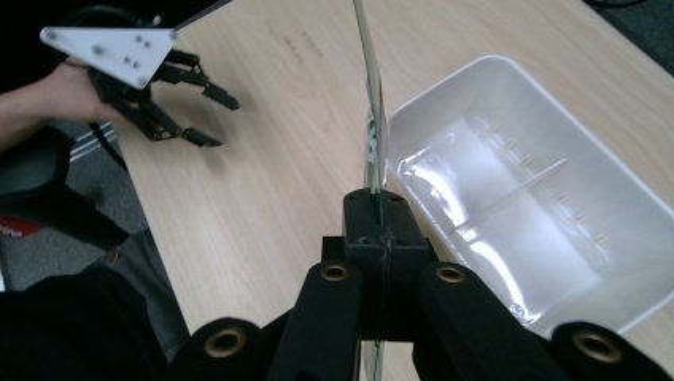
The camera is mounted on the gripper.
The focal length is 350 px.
What is the depth separation between the white plastic tray near [558, 197] and point [247, 130], the farther of the two in centimetres? Reply in plain English. -> The camera's distance to point [247, 130] is greater than its distance to the white plastic tray near [558, 197] by 8.6 cm.
Which one is more distant from the lens: point [104, 210] or point [525, 143]? Reply in plain English. -> Between point [104, 210] and point [525, 143], the object deeper in the scene is point [104, 210].
Identify whichever of point [183, 216] and point [278, 24] lies farther from the camera. Reply in plain English. -> Of the two, point [183, 216] and point [278, 24], the farther is point [278, 24].
What's the depth to point [172, 243] in centimetres? Reply in plain English. -> From where the picture was taken, point [172, 243] is about 40.1 cm away.
I want to know how far point [237, 246] is from the camera. [centimetres] Reply in plain English. -> From where the picture was taken, point [237, 246] is about 38.9 cm away.
